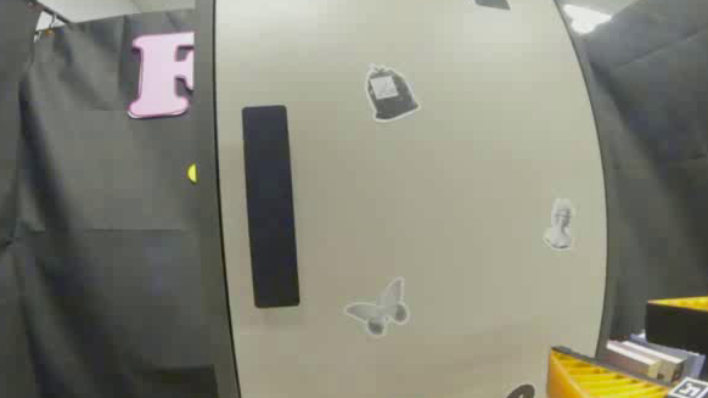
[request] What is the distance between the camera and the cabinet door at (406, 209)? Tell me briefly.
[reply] Looking through the camera, the cabinet door at (406, 209) is about 30.5 cm away.
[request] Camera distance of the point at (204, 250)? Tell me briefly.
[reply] The estimated depth of the point at (204, 250) from the camera is 26.9 cm.
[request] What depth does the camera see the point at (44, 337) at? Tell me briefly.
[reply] The camera sees the point at (44, 337) at a depth of 69.8 cm.
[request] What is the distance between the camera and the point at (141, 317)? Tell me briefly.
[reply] Relative to the camera, the point at (141, 317) sits at a depth of 79.4 cm.
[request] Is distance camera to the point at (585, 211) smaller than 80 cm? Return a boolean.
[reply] true
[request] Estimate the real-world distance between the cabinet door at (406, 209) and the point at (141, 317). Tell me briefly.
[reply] The straight-line distance between the cabinet door at (406, 209) and the point at (141, 317) is 79.7 cm.
